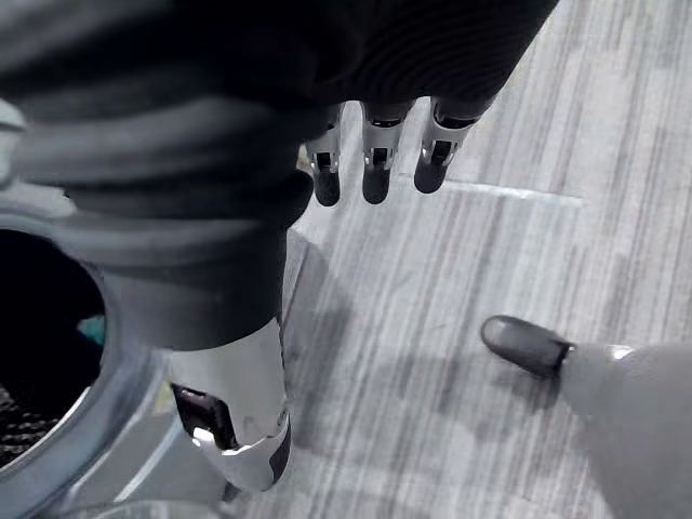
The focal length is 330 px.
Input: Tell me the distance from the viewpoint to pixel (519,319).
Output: Around 51.7 cm.
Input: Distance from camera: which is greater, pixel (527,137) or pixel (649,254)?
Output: Pixel (527,137).
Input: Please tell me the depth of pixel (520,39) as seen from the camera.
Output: Around 7.1 cm.
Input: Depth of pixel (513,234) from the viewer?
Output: Around 56.8 cm.
